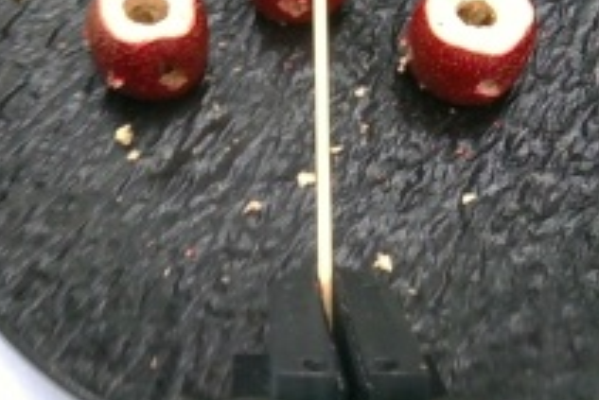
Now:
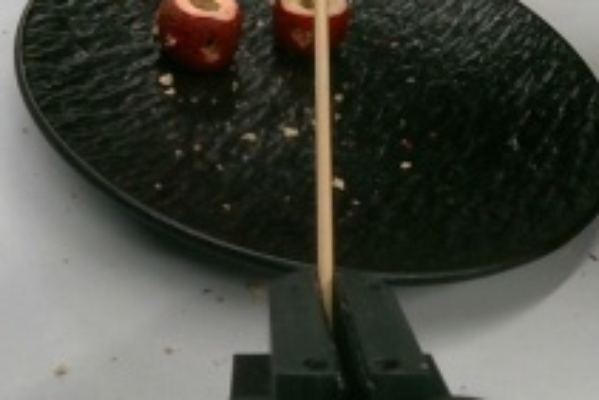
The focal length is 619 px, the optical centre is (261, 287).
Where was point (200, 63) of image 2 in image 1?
[161, 94]
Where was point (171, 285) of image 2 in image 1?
out of view
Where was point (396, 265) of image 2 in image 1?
out of view
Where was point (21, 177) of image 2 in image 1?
out of view
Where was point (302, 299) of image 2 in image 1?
on the gripper
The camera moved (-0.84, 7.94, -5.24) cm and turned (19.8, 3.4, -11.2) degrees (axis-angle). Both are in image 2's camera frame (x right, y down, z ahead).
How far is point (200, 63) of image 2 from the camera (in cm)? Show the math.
Match in image 1: (161, 94)
Lens distortion: small
With the camera's turn undone = (161, 94) rotated by (-19.8, -3.4, 11.2) degrees = (146, 293)
Disparity in y = 293 - 63 = 230 px
Pixels from centre = 293 - 287 = 6 px
Depth = (focal length * move down - pixels from centre * move ahead) / disparity = (619 * 7.94 - 6 * (-5.24)) / 230 = (4914.86 - (-31.44)) / 230 = 4946.3 / 230 = 21.5 cm
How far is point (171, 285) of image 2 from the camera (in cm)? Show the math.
Match in image 1: out of view, so can't triangulate
Estimated depth ~ 17.3 cm
